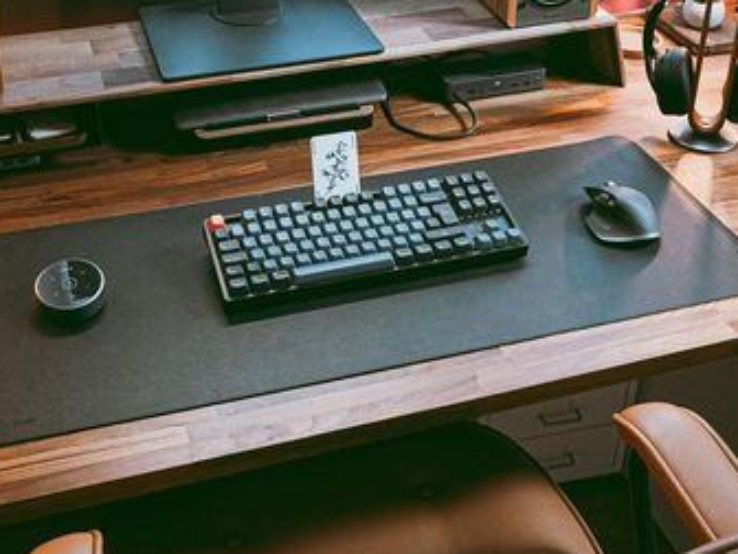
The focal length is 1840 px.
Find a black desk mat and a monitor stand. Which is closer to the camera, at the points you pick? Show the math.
Black desk mat: pixel (328, 337), depth ~ 201.2 cm
Monitor stand: pixel (253, 23), depth ~ 240.5 cm
Compare the depths: 201.2 < 240.5
Closer: black desk mat
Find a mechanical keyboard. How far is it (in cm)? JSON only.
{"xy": [361, 238], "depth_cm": 210.9}
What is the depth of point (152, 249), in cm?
214.8
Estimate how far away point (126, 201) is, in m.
2.242
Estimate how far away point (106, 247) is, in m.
2.152
